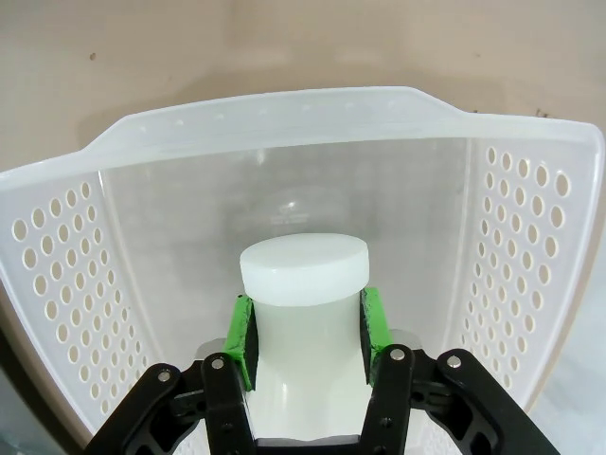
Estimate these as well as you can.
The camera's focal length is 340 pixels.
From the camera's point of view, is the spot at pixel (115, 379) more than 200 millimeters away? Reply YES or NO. NO
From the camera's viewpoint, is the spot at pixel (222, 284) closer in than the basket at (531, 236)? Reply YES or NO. NO
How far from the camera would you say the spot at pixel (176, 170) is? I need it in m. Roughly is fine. 0.15 meters
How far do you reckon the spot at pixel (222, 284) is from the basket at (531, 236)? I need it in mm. 151 millimeters
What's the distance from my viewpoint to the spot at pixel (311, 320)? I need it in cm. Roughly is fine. 13 centimeters
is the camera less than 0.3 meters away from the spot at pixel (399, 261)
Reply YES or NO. YES
